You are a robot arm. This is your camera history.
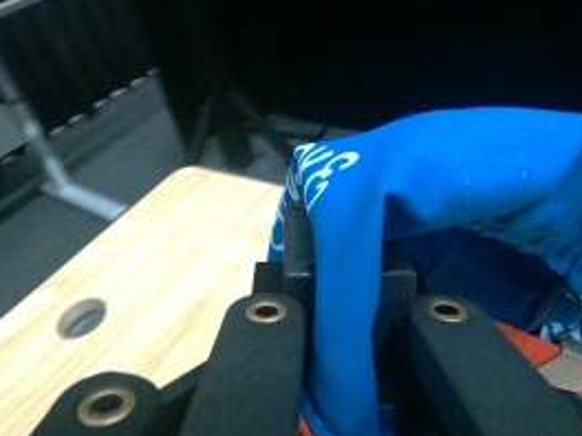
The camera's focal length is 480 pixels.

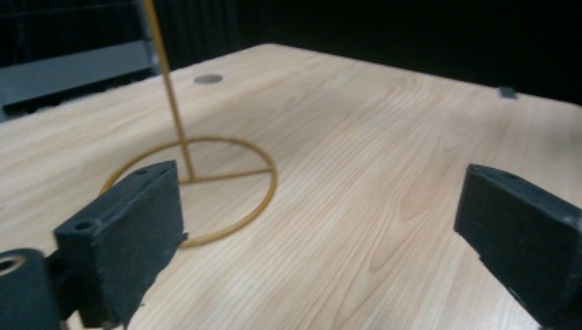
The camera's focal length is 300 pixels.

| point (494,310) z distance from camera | 0.179m. |
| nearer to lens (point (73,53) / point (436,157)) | Point (436,157). |
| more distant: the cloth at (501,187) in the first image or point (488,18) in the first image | Point (488,18) in the first image. |
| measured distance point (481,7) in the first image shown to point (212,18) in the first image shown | 0.731m. |
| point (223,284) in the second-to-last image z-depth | 0.468m. |
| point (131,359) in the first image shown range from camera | 0.417m. |
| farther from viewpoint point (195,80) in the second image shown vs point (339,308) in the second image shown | Point (195,80) in the second image shown. |
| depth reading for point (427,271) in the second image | 0.201m. |
